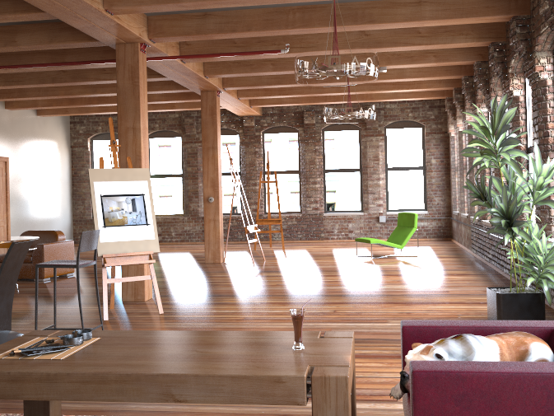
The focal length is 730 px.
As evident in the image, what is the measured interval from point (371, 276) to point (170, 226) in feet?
27.9

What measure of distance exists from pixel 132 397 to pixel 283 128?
15.1 metres

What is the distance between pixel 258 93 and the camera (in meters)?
14.3

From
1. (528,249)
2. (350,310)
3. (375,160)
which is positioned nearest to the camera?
(528,249)

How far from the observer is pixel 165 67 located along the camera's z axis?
10395mm

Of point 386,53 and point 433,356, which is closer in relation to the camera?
point 433,356

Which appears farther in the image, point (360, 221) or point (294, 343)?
point (360, 221)

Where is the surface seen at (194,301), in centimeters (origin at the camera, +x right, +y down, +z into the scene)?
(-97, 110, 862)

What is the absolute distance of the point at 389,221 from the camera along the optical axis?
17403mm

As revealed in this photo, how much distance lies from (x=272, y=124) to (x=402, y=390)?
14681 millimetres

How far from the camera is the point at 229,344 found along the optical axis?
352 centimetres

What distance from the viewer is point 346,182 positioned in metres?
17.7

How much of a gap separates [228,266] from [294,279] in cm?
228

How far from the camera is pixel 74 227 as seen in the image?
60.4 ft

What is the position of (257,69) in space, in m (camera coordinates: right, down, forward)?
(-0.31, -2.17, 11.35)

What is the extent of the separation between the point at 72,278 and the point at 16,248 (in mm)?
5169

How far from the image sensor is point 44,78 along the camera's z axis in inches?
465

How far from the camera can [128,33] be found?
805 cm

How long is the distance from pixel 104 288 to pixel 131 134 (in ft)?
6.67

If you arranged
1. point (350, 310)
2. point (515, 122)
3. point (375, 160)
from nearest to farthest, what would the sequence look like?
point (350, 310), point (515, 122), point (375, 160)

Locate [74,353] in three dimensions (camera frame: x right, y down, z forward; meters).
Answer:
(-0.94, 0.68, 3.39)

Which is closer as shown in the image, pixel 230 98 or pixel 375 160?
pixel 230 98

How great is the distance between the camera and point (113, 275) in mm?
8091
